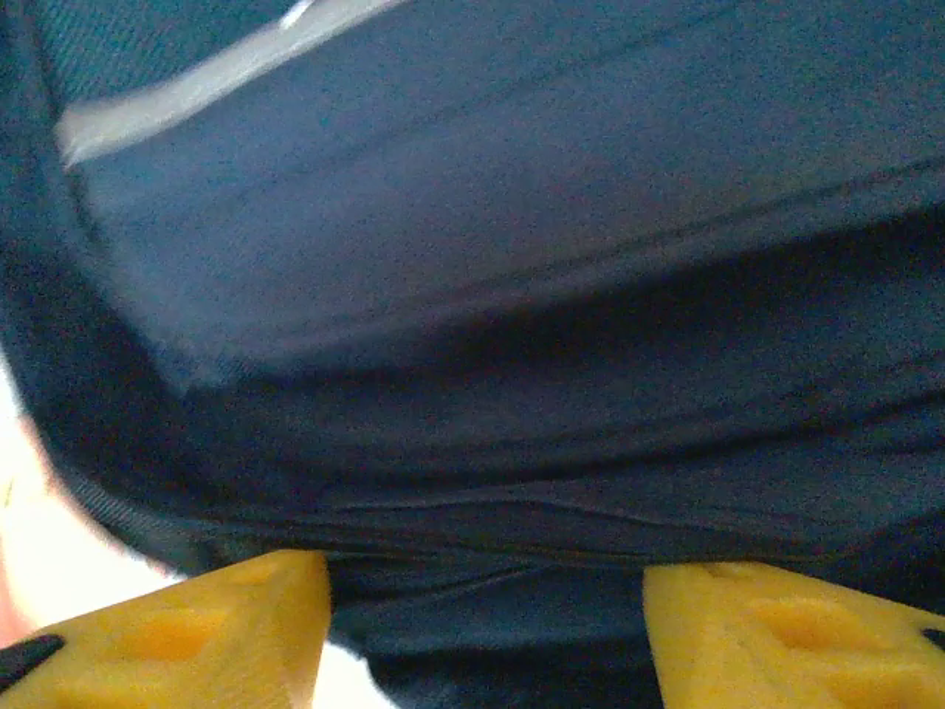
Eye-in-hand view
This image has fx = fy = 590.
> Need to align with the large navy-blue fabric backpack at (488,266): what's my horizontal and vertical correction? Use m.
right 0.000, then up 0.047
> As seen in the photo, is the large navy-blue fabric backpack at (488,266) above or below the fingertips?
above
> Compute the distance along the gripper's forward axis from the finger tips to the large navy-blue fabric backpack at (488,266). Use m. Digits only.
0.012
